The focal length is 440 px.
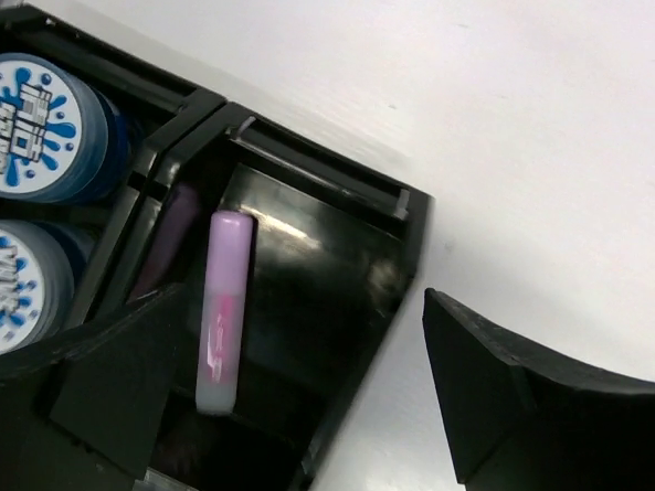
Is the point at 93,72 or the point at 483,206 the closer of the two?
the point at 93,72

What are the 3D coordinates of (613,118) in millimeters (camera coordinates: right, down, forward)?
(170, -75, 258)

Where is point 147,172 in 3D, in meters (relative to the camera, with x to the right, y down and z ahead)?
(-0.076, -0.031, 0.181)

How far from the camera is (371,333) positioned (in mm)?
185

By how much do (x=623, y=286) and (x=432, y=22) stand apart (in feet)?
0.640

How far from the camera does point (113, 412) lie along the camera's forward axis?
0.098 metres

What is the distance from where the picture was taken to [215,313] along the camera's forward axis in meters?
0.245

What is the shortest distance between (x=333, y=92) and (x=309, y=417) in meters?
0.196

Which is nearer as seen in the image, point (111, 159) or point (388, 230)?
point (111, 159)

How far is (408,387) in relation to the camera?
0.264m

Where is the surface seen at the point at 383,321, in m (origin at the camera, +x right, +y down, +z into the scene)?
(0.024, 0.032, 0.184)

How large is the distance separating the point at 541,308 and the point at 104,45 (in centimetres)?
28.7

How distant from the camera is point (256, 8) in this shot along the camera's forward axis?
0.844 ft

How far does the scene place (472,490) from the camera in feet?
0.328

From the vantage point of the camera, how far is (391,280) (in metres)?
0.187

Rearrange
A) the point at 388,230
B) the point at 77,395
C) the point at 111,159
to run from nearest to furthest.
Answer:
the point at 77,395, the point at 111,159, the point at 388,230

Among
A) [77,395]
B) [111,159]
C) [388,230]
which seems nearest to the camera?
[77,395]

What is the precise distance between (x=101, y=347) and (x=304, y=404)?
188 millimetres

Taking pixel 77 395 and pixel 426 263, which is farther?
pixel 426 263

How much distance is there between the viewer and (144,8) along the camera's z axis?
0.845 ft

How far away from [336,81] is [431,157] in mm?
72

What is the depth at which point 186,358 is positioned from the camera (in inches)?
10.26
